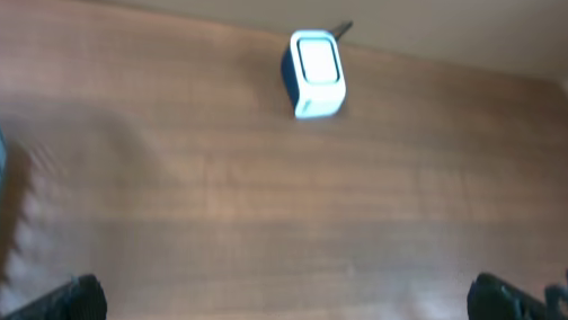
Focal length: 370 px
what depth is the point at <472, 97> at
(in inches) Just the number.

31.9

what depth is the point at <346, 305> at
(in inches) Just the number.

19.6

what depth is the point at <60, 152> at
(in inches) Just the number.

19.0

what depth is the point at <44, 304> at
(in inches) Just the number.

2.9

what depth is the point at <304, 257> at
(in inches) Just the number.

20.2

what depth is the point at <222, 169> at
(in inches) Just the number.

21.3

